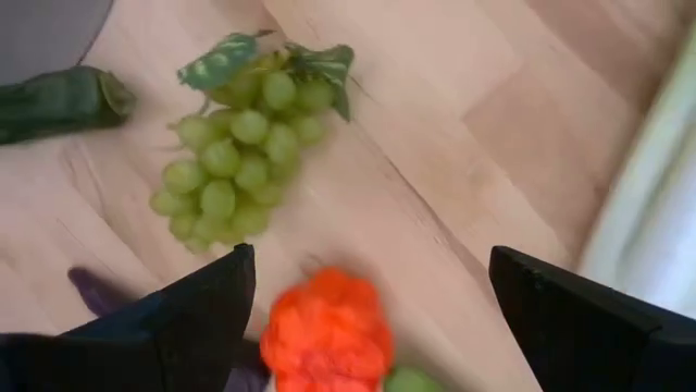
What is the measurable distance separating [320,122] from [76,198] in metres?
0.194

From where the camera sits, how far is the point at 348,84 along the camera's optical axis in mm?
213

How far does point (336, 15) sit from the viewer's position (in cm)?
20.8

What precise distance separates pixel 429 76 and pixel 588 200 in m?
0.119

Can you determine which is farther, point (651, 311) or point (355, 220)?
point (355, 220)

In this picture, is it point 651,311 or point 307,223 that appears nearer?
point 651,311

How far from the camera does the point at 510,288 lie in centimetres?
9.5

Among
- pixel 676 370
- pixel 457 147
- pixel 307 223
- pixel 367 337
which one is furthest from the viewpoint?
pixel 307 223

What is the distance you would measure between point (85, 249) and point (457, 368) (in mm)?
279

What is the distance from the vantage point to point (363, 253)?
22.9cm

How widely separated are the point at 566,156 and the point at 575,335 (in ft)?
0.529

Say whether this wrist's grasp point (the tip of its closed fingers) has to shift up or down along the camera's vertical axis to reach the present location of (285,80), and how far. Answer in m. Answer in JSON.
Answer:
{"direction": "up", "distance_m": 0.079}

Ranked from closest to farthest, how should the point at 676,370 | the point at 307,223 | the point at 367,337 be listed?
the point at 676,370 → the point at 367,337 → the point at 307,223

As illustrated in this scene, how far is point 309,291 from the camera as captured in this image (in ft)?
0.642

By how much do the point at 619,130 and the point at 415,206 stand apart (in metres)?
0.121

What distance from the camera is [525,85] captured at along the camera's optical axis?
199mm

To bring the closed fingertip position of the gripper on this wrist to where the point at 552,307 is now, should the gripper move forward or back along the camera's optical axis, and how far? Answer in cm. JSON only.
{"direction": "back", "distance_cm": 3.0}

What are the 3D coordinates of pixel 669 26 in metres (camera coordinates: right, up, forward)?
(0.172, 0.091, 0.185)

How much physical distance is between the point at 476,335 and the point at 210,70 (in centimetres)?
22.1

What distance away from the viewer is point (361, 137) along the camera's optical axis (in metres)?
0.217

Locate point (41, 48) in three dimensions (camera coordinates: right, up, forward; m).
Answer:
(-0.205, 0.102, 0.237)

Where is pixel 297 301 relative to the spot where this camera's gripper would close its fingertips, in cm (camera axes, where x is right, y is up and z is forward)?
(-3.6, -3.7, 8.2)

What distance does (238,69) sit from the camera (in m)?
0.170

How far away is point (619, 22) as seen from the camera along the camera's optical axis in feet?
0.616

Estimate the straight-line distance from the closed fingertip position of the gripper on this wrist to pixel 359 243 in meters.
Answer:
0.120

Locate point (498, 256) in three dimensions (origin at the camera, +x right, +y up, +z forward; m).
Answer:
(0.045, -0.017, 0.103)

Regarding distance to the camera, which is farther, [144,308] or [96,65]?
[96,65]
